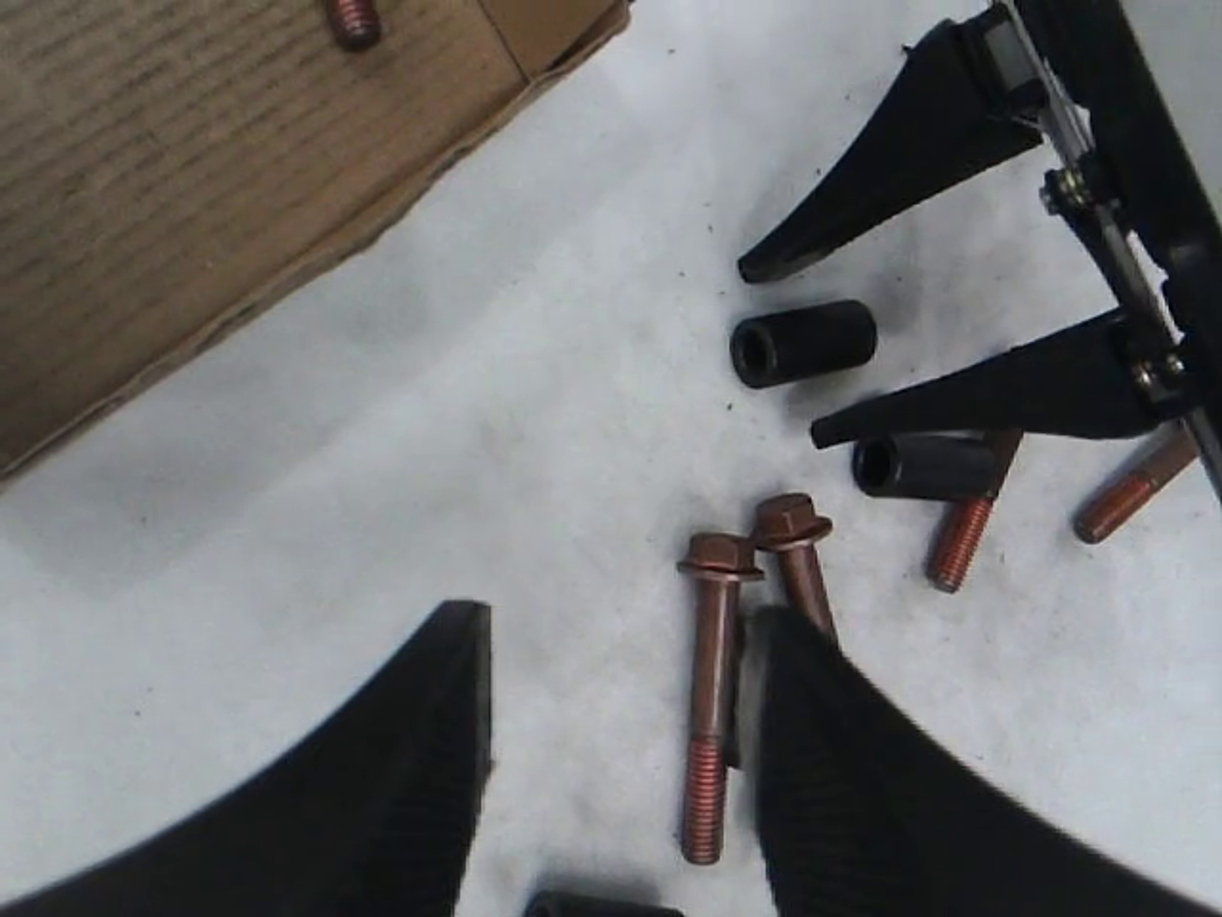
1. How wide should I open the fingers to get around the sleeve (centimeters)? Format: JSON
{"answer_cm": 1.7}
2. I need the length of the sleeve. Report lengths in centimeters. Format: JSON
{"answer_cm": 3.8}
3. From where this photo was taken, how far away is the sleeve (centimeters)? Format: JSON
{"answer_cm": 22.4}
